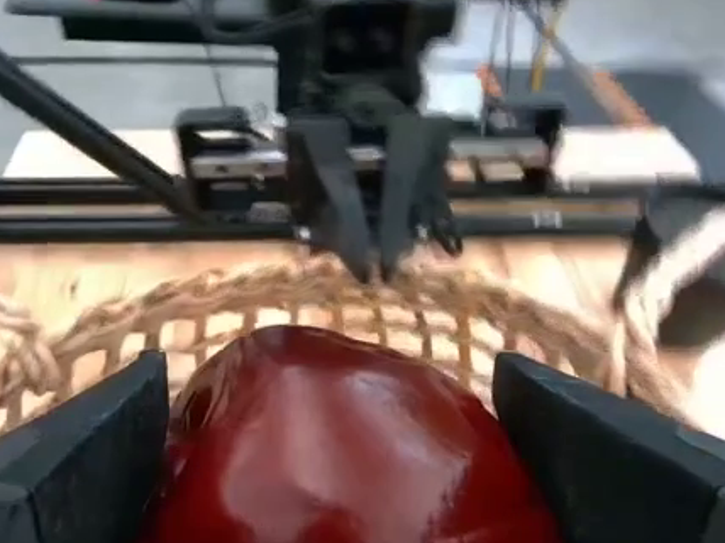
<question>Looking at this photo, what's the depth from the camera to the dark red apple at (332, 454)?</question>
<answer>About 0.075 metres</answer>
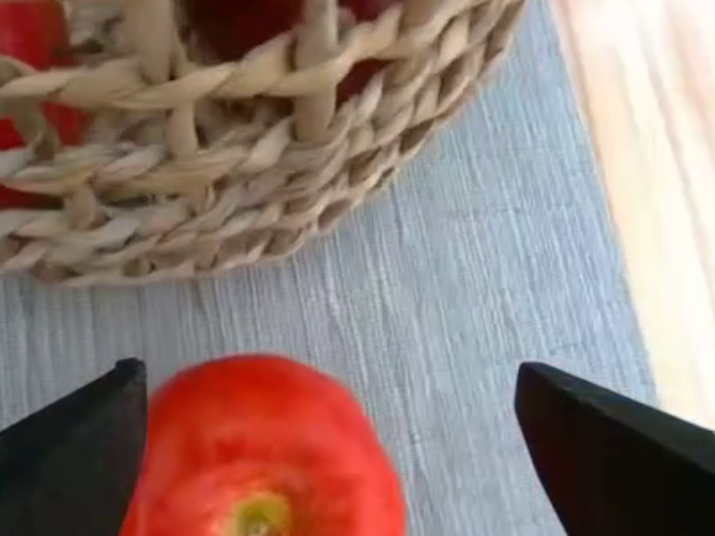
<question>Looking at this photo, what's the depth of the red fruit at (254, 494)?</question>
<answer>About 0.119 metres</answer>
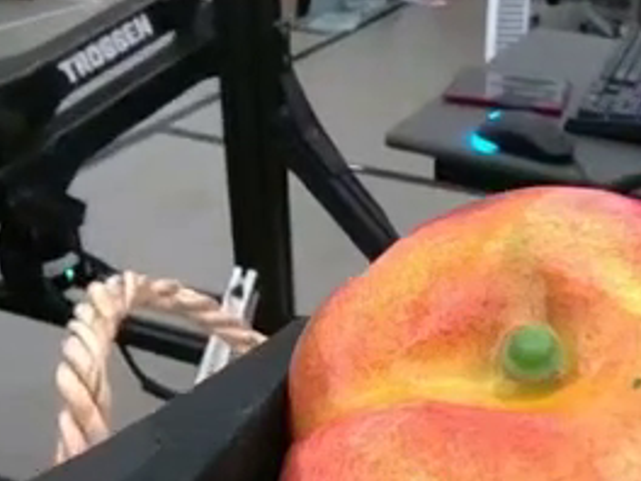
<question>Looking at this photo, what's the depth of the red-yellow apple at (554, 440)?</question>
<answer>About 0.069 metres</answer>
